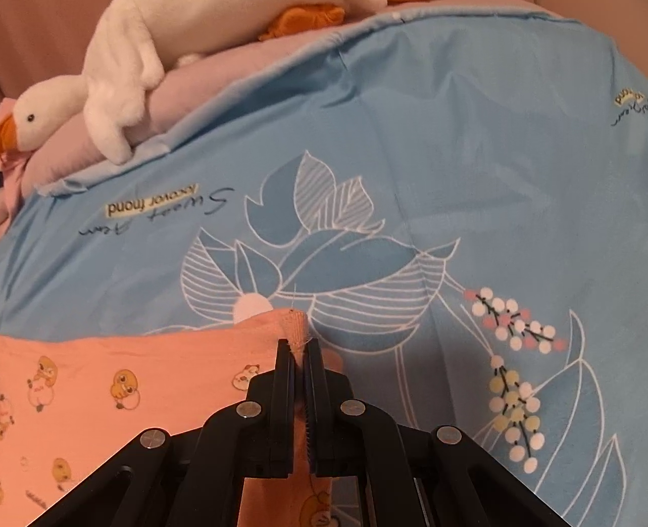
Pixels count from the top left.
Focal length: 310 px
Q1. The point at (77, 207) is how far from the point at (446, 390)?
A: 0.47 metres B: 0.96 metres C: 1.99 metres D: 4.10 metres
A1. A

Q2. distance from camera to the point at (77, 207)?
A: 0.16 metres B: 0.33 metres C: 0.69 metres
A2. B

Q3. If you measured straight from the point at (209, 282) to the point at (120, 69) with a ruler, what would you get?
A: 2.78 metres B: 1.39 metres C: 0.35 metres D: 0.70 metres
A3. C

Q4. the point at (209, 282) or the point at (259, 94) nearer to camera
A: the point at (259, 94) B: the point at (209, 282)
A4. B

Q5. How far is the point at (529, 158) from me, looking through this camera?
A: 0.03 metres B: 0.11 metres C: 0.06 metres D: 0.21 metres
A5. D

